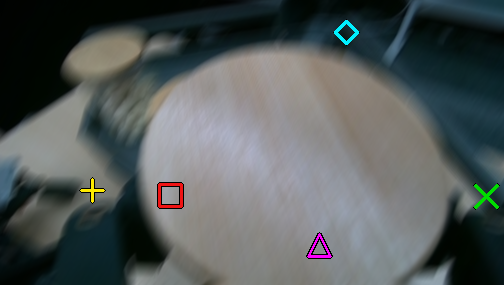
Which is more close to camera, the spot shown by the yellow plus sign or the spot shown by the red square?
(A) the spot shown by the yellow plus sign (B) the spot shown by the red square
B
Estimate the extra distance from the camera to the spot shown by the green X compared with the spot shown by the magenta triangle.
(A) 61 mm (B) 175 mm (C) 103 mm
C
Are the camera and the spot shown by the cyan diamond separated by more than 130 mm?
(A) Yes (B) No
A
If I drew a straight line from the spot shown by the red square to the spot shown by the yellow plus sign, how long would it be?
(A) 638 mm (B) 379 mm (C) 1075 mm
B
